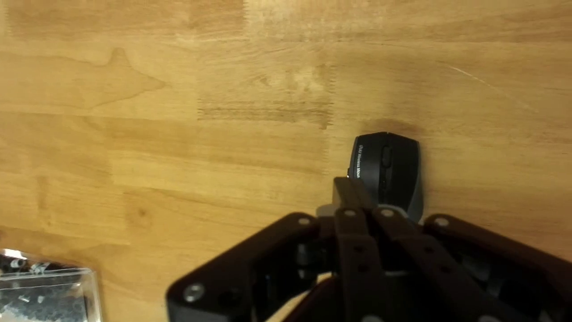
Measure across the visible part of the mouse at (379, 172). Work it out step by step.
True span ≈ 6.2 cm
Edges: (349, 165), (422, 182)
Apparent span = sqrt((422 - 349)^2 + (182 - 165)^2) = 75 px
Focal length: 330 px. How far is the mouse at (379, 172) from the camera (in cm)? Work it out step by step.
Distance from the camera = focal length * true span / apparent span = 330 * 6.2 / 75 = 27.3 cm
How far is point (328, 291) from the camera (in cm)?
8.9
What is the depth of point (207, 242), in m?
0.37
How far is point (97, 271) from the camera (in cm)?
42.3
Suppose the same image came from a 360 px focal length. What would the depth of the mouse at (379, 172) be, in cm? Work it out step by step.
Distance from the camera = focal length * true span / apparent span = 360 * 6.2 / 75 = 29.8 cm
